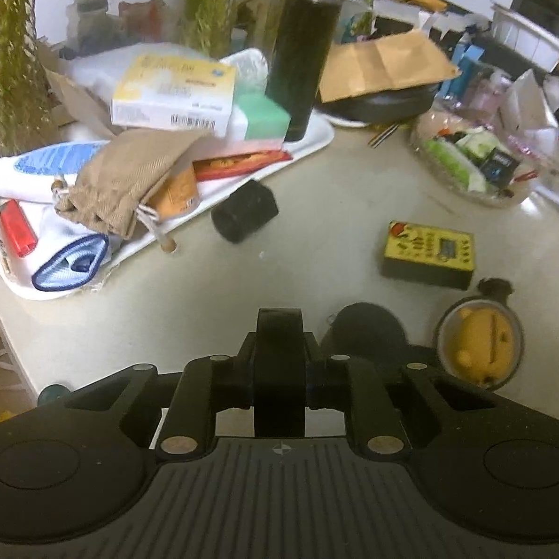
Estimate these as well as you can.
Input: To reach the yellow-faced black box at x=428, y=254, which vertical direction in the picture must the tall black flask travel? Answer in JSON.
Output: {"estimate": "down"}
Input: The spot occupied by the tall black flask at x=306, y=42 is where the black cylinder at x=244, y=217 needs to end up; what move in the camera's left/right, up/down and forward/back directions gets it there? In mm, please. Use signs: + is right and down and forward. Answer in JSON.
Output: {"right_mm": 58, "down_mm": -206, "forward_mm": 43}
Input: which direction does the yellow-faced black box at x=428, y=254 need to be dragged to reach the black cylinder, right or left? Answer in JSON.
Output: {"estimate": "left"}
Input: In this gripper camera view, is the black cylinder narrow enough to fit between fingers that open to 64mm? Answer in JSON.
Output: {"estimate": true}
Input: Seen from the camera, does the tall black flask appear closer or farther than the black round lid? Answer in JSON.
Output: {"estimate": "farther"}
Input: To get the black round lid to the black cylinder, which way does it have to go in the frame: down or up? Answer in JSON.
Output: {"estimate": "up"}
